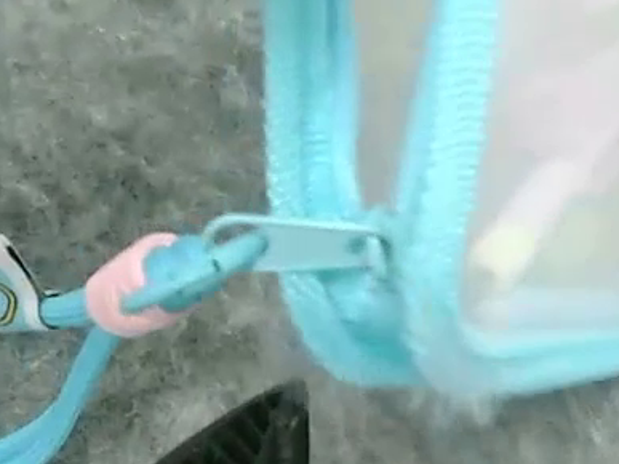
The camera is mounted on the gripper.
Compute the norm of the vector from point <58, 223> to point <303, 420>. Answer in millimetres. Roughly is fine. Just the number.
103
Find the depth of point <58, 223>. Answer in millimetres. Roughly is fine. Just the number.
192
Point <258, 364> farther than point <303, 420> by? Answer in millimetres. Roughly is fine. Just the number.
82
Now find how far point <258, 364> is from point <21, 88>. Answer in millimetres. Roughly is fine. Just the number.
94
